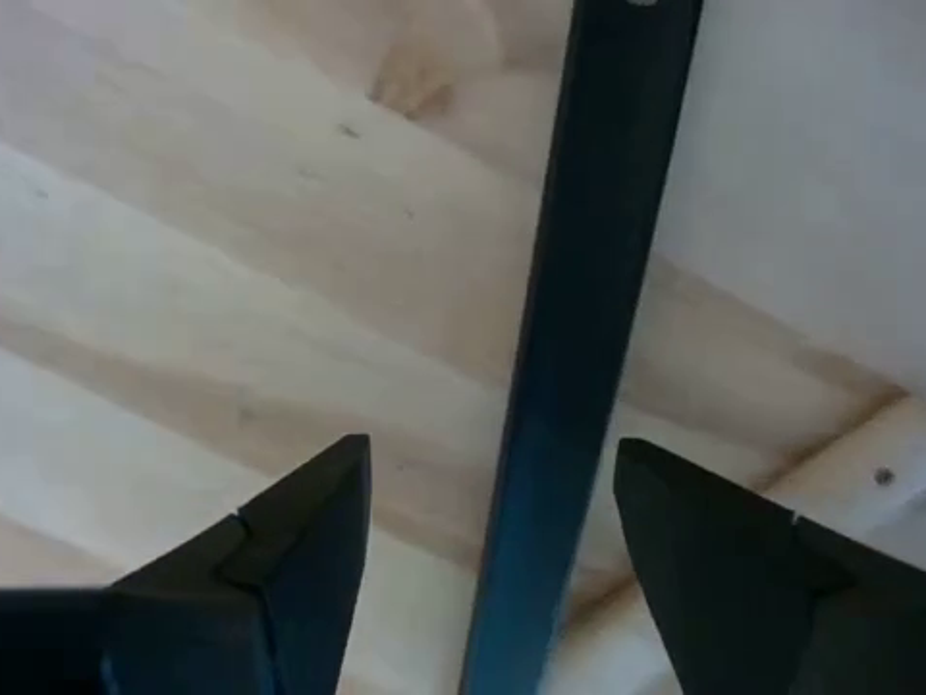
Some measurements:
I need to move sideways to line up with the black handle at pixel x=577, y=367, and the move is 2.0 cm to the right.
The end-effector-frame vertical offset from the gripper line to the black handle at pixel x=577, y=367 comes out to 0.6 cm up.
